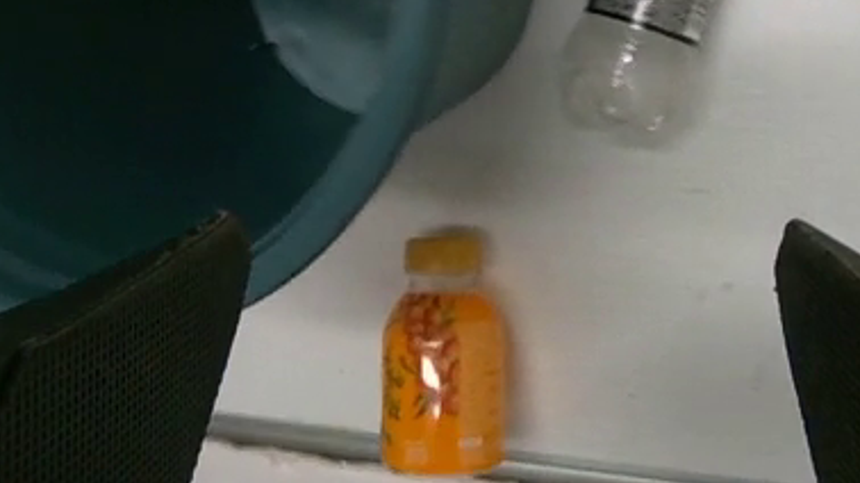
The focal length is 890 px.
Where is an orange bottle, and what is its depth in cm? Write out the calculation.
Location: (442, 429)
Endpoints: (444, 233), (444, 475)
Apparent size = 475 - 233 = 242 px
Physical size ~ 11.9 cm
Depth = focal length * physical size / apparent size = 890 * 11.9 / 242 = 43.8 cm
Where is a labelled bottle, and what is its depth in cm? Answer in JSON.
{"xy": [633, 48], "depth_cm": 39.4}
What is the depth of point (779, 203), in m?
0.450
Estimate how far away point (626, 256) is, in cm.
47.2
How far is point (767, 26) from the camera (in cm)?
43.8
